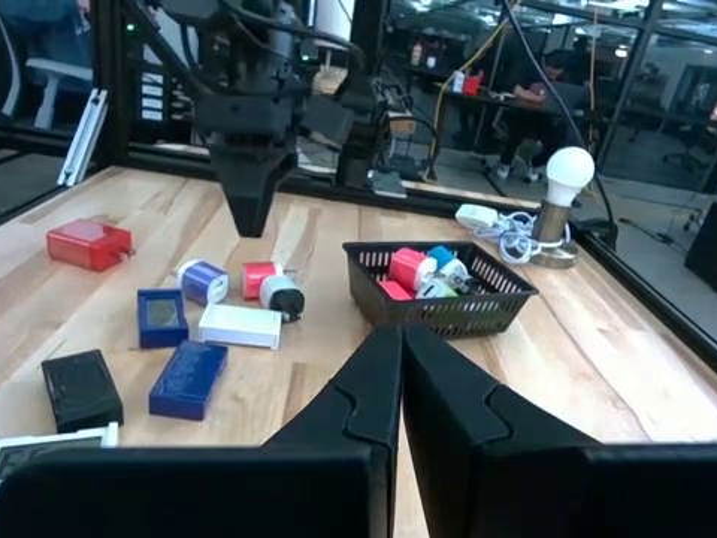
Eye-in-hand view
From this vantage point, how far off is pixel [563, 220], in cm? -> I'd estimate 65.7 cm.
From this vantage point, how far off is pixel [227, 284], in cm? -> I'd estimate 43.0 cm.
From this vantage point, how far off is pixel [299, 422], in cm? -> I'd estimate 6.5 cm.
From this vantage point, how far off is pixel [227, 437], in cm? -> I'd estimate 30.1 cm.
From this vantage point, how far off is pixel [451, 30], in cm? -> I'd estimate 374.2 cm.
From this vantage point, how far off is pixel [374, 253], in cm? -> I'd estimate 48.0 cm.
